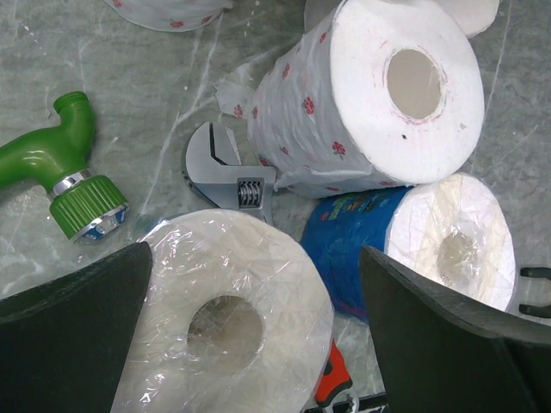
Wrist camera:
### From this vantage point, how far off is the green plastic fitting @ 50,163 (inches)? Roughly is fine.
Around 8in.

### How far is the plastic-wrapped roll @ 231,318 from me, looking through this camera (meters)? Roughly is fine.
Maybe 0.16m.

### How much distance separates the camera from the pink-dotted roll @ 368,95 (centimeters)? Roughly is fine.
The depth is 19cm.

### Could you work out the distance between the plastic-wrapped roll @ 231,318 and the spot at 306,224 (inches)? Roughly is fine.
Just about 6in.

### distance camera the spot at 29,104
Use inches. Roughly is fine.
Maybe 9in.

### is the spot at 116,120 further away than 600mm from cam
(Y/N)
N

